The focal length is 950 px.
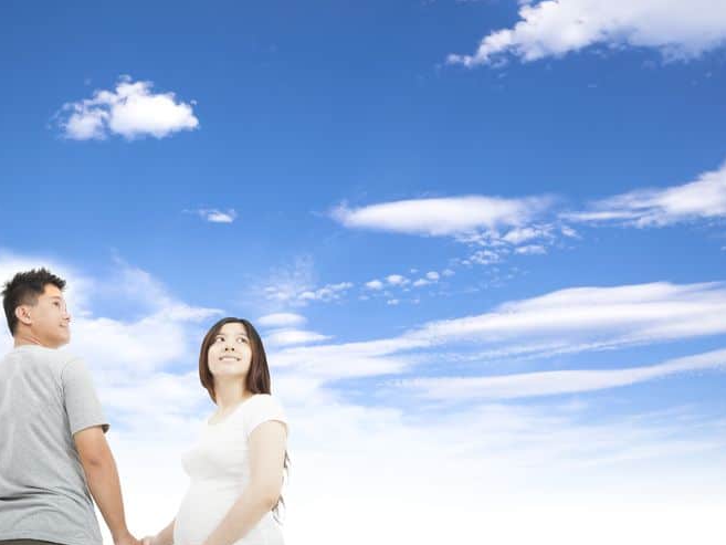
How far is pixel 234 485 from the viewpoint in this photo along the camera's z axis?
4.55 m

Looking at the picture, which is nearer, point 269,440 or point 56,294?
point 269,440

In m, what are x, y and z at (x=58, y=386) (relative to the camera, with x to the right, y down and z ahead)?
(-1.54, 0.57, 4.74)

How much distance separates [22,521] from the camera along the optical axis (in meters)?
4.46

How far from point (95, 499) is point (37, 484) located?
32cm

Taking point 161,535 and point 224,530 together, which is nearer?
point 224,530

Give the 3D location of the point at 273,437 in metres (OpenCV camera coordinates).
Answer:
(-0.42, 0.77, 4.43)

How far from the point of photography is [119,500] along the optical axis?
4.77 metres

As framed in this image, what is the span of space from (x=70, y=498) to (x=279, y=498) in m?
1.03

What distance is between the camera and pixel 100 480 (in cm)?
465

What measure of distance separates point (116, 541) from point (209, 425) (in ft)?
2.79

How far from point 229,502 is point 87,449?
0.76m

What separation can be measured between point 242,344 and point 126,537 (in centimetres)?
121

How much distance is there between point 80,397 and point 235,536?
42.2 inches

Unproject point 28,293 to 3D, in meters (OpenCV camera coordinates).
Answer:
(-1.85, 0.12, 5.18)

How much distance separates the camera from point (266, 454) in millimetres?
4390

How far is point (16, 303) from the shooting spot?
5.17 metres

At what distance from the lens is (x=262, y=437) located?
4429mm

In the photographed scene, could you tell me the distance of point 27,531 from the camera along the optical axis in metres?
4.43

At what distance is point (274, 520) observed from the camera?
4.49m
